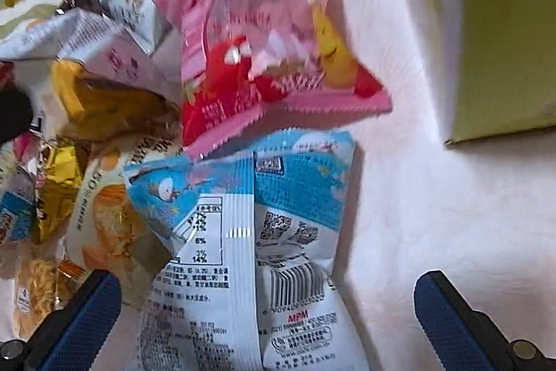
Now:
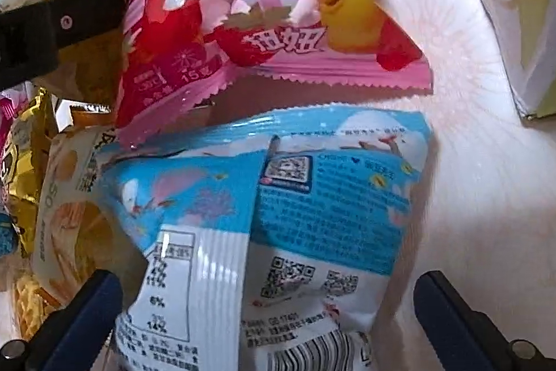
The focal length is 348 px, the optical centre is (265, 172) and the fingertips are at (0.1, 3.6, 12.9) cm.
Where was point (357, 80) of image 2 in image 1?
[343, 107]
